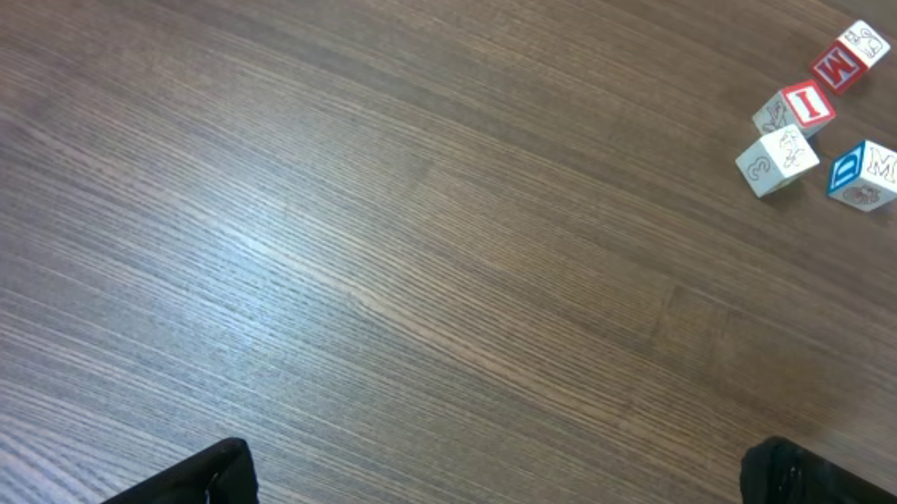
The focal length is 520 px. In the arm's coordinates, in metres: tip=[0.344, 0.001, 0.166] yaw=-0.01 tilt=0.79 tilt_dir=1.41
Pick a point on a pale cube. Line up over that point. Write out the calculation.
Pale cube: at (777, 160)
Going straight down, the gripper lands at: (451, 457)
Gap right in the picture ~ 0.191 m
Gap up in the picture ~ 0.174 m
Picture right, in the arm's axes = (cos(yaw), sin(yaw)) = (cos(-0.01), sin(-0.01)) = (1.000, -0.010)
Picture up, in the arm's axes = (-sin(yaw), cos(yaw)) = (0.010, 1.000)
Move = gap right * picture right + gap up * picture up = 0.191 * (1.000, -0.010) + 0.174 * (0.010, 1.000) = (0.193, 0.172) m
Target = tip + move = (0.344, 0.001) + (0.193, 0.172) = (0.537, 0.173) m
Length of the move = sqrt(0.193**2 + 0.172**2) = 0.259 m
Lined up before the move (within 0.02 m)? 0.259 >= 0.02, so no
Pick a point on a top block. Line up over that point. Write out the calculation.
Top block: at (861, 46)
Going straight down, the gripper lands at: (451, 457)
Gap right in the picture ~ 0.271 m
Gap up in the picture ~ 0.272 m
Picture right, in the arm's axes = (cos(yaw), sin(yaw)) = (cos(-0.01), sin(-0.01)) = (1.000, -0.010)
Picture up, in the arm's axes = (-sin(yaw), cos(yaw)) = (0.010, 1.000)
Move = gap right * picture right + gap up * picture up = 0.271 * (1.000, -0.010) + 0.272 * (0.010, 1.000) = (0.274, 0.269) m
Target = tip + move = (0.344, 0.001) + (0.274, 0.269) = (0.618, 0.270) m
Length of the move = sqrt(0.274**2 + 0.269**2) = 0.384 m
Lined up before the move (within 0.02 m)? 0.384 >= 0.02, so no
